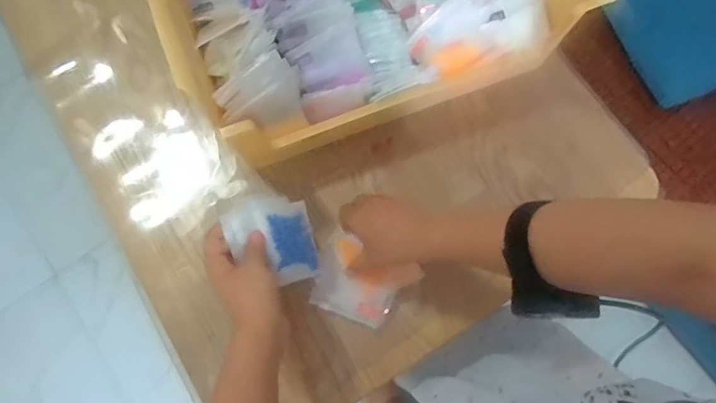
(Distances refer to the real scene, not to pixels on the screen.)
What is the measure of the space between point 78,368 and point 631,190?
4.319 feet

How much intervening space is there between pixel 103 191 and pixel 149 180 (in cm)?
5.4

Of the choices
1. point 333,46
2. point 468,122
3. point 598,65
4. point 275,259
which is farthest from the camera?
point 598,65

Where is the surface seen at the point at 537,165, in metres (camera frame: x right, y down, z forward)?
(0.221, -0.044, 0.619)

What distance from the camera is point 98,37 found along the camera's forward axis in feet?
2.210

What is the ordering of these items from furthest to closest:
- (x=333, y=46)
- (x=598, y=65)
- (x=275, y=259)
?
(x=598, y=65) → (x=333, y=46) → (x=275, y=259)

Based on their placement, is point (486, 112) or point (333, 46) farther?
point (486, 112)

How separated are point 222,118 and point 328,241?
18.0 cm

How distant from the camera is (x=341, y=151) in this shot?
628 millimetres

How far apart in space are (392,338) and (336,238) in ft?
0.419

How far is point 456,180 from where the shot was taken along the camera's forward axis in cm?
61.6

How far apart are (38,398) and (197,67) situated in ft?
3.854

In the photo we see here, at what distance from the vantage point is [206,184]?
0.620 meters

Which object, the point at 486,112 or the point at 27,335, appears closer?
the point at 486,112

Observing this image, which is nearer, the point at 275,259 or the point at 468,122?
the point at 275,259

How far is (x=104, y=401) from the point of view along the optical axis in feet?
4.161

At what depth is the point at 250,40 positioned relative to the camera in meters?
0.536

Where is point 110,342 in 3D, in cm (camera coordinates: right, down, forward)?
(-63.5, 36.2, 129.3)

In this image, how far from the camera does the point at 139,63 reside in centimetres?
66.2

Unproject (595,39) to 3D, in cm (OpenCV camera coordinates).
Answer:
(45.1, -30.8, 95.5)

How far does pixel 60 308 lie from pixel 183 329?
935 mm

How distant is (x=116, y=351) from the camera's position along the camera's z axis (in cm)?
129.0

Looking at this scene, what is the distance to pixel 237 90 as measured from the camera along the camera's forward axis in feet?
1.738
